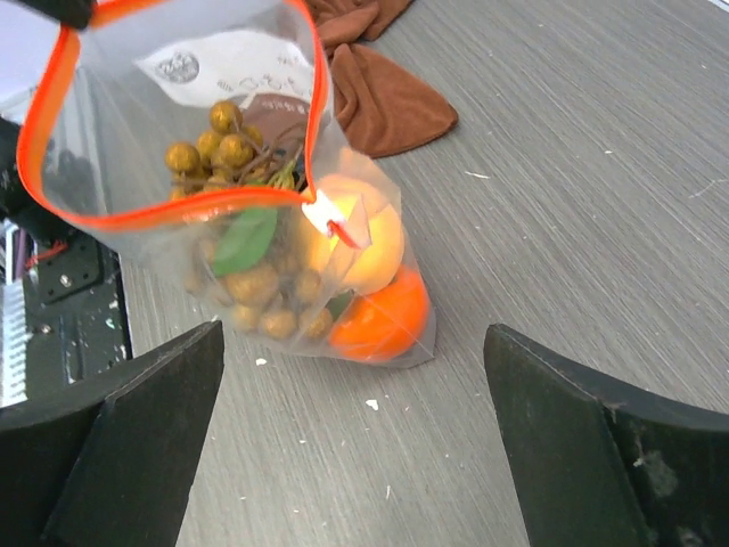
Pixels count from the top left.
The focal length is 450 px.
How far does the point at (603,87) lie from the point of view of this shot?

0.461 metres

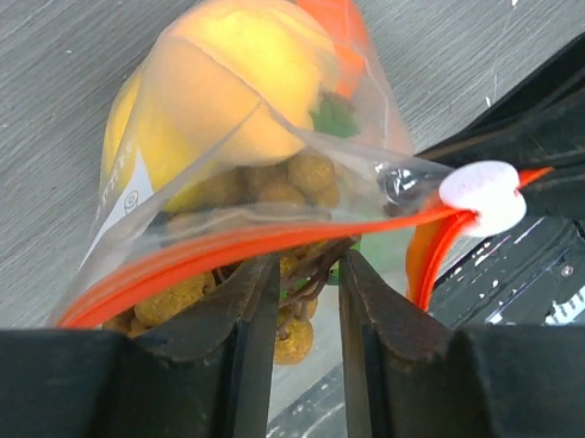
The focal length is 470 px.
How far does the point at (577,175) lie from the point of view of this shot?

0.091 metres

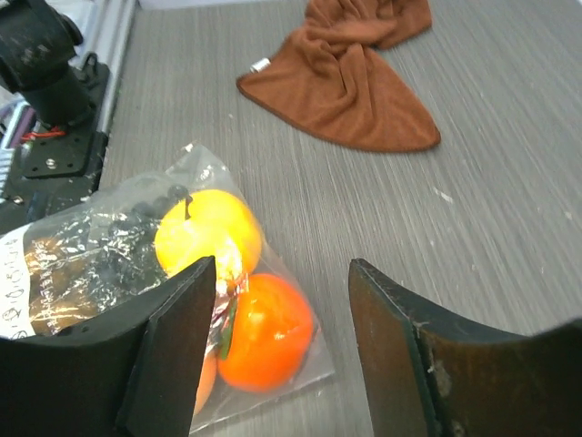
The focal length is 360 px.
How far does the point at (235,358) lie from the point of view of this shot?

0.236 metres

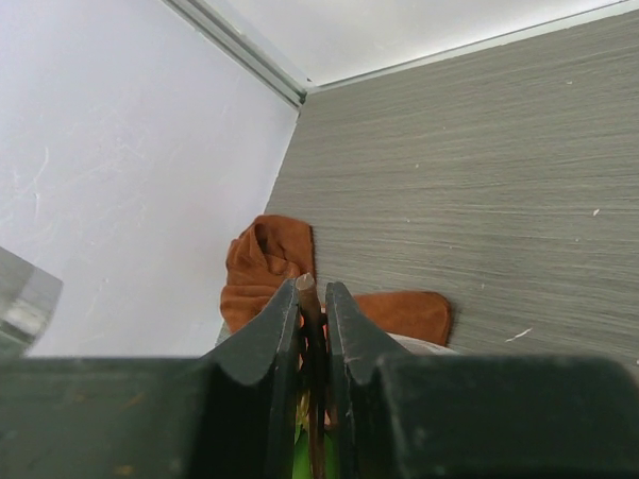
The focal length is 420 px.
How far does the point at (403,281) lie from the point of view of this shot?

0.453 metres

